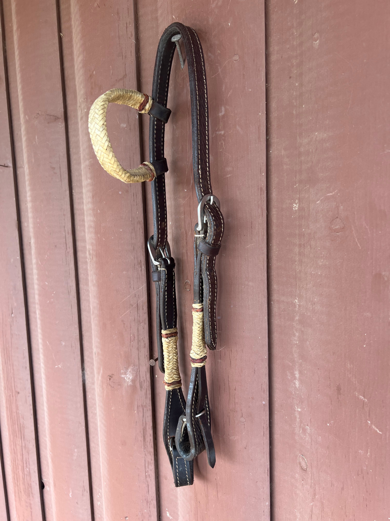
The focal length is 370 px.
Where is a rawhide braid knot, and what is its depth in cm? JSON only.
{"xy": [170, 359], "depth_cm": 46.1}
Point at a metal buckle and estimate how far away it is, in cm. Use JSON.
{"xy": [201, 208], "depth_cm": 40.1}
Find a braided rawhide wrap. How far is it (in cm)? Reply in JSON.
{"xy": [104, 139], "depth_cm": 38.3}
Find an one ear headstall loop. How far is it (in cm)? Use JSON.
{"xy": [207, 244], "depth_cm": 40.1}
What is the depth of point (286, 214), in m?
0.400
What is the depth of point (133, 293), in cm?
51.9
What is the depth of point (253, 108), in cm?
40.1
